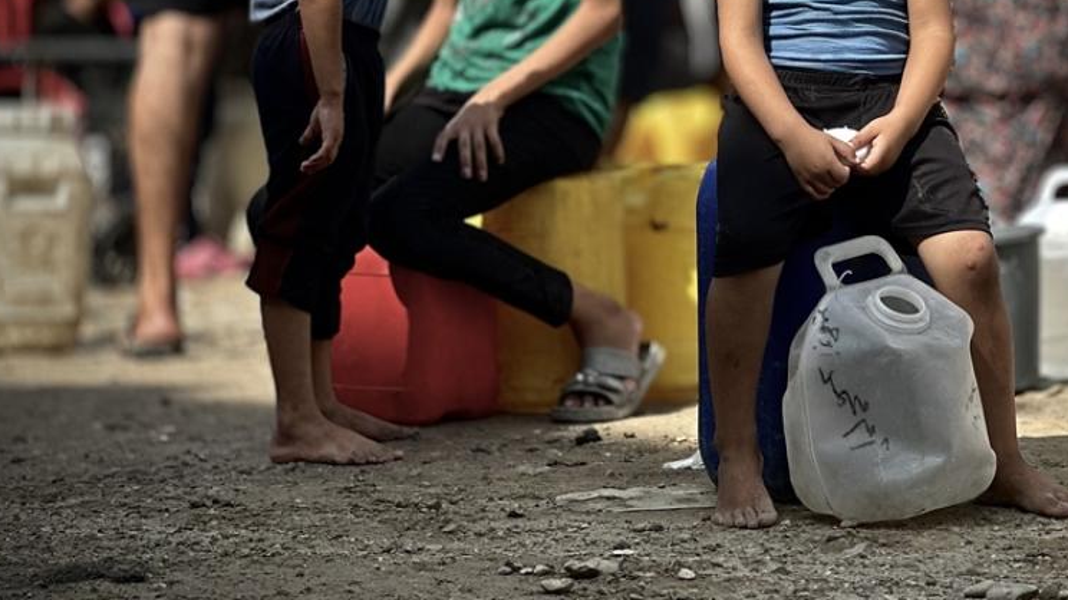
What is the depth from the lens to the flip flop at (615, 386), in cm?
982.0
